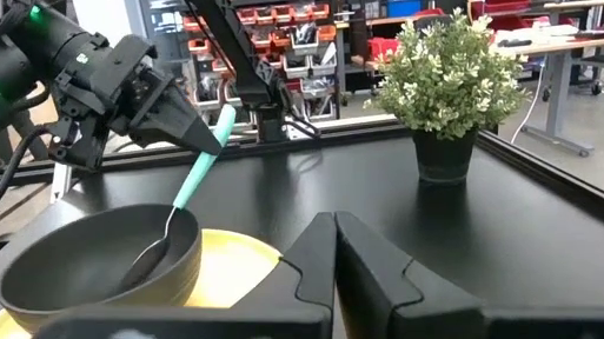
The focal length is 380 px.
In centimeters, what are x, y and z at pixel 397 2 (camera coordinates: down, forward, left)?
(-158.3, 360.6, -90.5)

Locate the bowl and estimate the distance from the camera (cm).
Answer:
(93, 260), 33.8 cm

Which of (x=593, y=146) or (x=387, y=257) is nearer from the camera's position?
(x=387, y=257)

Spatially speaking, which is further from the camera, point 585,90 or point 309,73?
point 585,90

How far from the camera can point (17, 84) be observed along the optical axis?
30.0 centimetres

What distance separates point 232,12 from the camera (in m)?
0.570

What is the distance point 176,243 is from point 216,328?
0.336 metres

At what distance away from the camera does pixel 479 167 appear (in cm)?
56.0

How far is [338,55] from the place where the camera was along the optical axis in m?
2.480

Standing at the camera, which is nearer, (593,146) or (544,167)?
(544,167)

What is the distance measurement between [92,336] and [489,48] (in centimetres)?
49.0

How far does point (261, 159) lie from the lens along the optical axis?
68.2 cm

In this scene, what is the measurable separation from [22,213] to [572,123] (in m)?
4.244

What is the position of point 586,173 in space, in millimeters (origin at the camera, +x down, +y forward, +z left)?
(24, 2310, -1713)

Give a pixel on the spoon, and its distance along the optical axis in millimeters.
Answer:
[190, 184], 349 millimeters

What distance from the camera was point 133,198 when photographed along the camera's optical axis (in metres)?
0.585

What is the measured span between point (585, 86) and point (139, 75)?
4.515 meters

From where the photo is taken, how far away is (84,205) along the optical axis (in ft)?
1.898

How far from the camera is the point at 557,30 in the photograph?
2484mm
